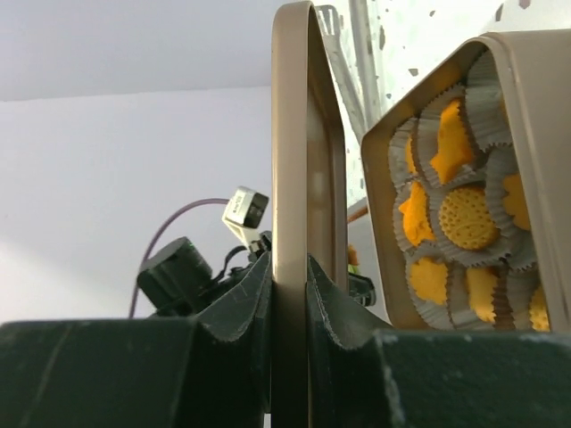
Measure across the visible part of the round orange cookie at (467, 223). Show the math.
Physical size ≈ 4.7 cm
Endpoints: (455, 189), (477, 249)
Size in the image = √((477 - 455)² + (249 - 189)²) = 64 px
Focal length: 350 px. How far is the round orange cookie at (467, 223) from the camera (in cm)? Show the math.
Depth = focal length × physical size / size in the image = 350 × 4.7 / 64 = 25.7 cm
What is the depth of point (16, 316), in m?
0.75
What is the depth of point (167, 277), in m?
0.37
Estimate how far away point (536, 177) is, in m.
0.15
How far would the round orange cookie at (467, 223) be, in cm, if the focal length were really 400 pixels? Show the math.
Depth = focal length × physical size / size in the image = 400 × 4.7 / 64 = 29.4 cm
